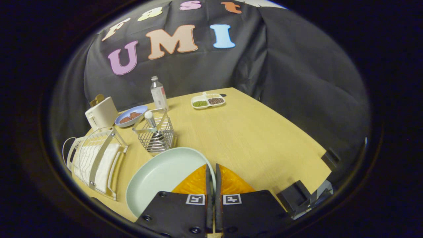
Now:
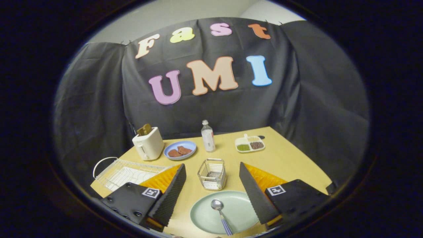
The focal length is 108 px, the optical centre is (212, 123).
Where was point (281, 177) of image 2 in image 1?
[249, 133]
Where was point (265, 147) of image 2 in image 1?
[226, 102]
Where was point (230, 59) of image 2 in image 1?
[193, 26]
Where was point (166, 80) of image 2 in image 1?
[124, 51]
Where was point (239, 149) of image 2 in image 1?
[195, 106]
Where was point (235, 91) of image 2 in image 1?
[194, 54]
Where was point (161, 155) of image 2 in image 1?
[113, 125]
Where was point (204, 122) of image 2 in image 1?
[153, 77]
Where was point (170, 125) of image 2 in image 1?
[127, 96]
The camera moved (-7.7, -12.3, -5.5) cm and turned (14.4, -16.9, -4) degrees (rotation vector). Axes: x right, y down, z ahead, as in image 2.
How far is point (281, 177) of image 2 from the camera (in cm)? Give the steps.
In image 1: (249, 133)
Lens distortion: too large to triangulate
Estimated depth: about 30.3 cm
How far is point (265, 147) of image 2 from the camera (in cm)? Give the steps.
In image 1: (226, 102)
Lens distortion: too large to triangulate
Estimated depth: about 52.6 cm
